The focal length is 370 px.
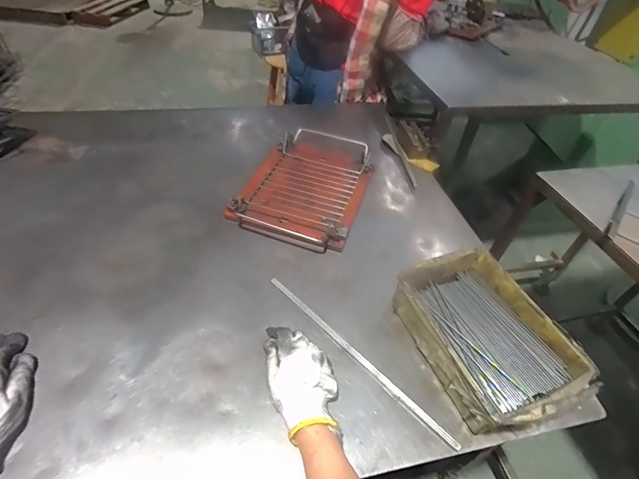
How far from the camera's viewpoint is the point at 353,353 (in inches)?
22.07

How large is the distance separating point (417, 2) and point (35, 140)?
102.2 cm

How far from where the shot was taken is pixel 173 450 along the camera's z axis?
17.88 inches

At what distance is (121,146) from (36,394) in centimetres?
62.5

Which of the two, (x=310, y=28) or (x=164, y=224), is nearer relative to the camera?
(x=164, y=224)

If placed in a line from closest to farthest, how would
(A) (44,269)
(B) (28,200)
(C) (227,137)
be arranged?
1. (A) (44,269)
2. (B) (28,200)
3. (C) (227,137)

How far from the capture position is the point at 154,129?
3.257 ft

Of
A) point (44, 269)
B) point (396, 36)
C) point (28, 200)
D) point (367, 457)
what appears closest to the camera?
point (367, 457)

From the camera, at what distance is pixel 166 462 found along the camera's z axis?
1.460ft

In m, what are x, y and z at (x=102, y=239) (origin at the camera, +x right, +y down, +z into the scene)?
(-0.399, 0.000, 0.688)

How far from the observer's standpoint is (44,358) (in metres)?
0.52

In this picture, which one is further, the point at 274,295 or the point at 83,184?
the point at 83,184

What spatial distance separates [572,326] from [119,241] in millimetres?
1625

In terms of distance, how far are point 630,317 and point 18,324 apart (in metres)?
1.81

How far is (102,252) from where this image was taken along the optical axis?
66.0 cm

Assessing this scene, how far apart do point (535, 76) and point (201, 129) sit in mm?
1104

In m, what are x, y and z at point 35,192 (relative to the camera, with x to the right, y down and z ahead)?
(-0.587, -0.098, 0.771)

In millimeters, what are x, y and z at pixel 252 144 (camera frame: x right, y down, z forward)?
(-168, -239, 939)

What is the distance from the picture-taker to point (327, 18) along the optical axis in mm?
1125

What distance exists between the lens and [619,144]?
1513 mm

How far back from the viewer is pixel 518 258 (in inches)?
68.89

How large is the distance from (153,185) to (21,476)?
0.55 metres

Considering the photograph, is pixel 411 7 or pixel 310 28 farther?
pixel 310 28
